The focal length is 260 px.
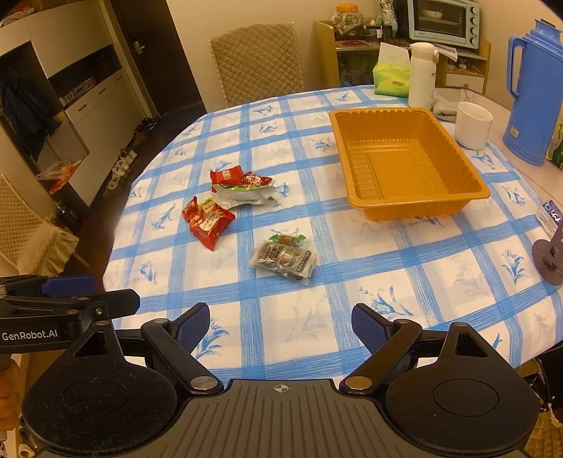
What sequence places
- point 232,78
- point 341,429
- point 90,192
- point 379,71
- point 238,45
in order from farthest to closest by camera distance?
point 90,192
point 232,78
point 238,45
point 379,71
point 341,429

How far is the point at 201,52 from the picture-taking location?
3.810ft

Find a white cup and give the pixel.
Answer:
(473, 125)

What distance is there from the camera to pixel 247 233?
408mm

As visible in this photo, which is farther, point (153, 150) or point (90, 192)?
point (153, 150)

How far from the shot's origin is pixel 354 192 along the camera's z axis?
0.33 metres

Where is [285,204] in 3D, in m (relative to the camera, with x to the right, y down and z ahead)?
(0.007, -0.064, 0.428)

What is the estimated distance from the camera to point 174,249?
1.370 ft

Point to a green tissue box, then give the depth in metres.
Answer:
[392,79], 0.582 metres

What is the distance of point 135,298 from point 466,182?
0.45m

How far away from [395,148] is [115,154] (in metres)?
2.66

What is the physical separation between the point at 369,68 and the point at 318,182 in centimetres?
131.0

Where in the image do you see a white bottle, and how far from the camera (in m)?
[422,74], 0.475 m

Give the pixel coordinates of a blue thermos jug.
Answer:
(535, 92)

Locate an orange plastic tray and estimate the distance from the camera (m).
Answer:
[405,162], 0.441 m

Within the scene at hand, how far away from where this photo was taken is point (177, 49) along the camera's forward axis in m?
2.25

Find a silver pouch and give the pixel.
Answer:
[243, 194]

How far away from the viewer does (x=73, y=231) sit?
1.77m

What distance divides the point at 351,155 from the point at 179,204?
0.35 meters

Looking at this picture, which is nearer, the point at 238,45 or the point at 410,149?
the point at 410,149

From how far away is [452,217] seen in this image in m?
0.35

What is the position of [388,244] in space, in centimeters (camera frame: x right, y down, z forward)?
(15.0, 0.1, 34.7)

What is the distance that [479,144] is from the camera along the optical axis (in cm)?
41.7
